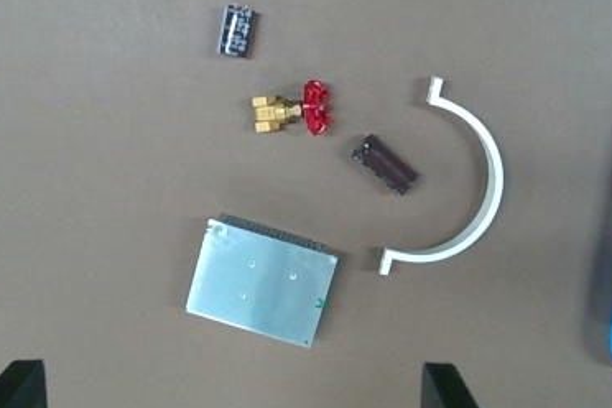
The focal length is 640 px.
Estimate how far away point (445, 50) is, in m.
0.61
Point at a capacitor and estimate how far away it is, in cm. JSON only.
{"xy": [384, 165], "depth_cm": 61.1}
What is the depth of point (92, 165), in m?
0.66
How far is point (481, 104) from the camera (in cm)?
61.6
